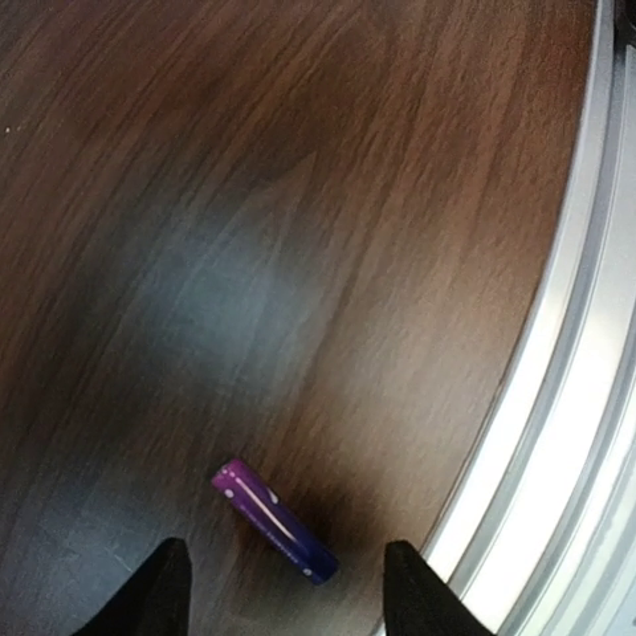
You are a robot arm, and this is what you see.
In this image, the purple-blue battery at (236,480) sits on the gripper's left.
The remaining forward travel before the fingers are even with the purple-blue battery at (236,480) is 2.7 centimeters.
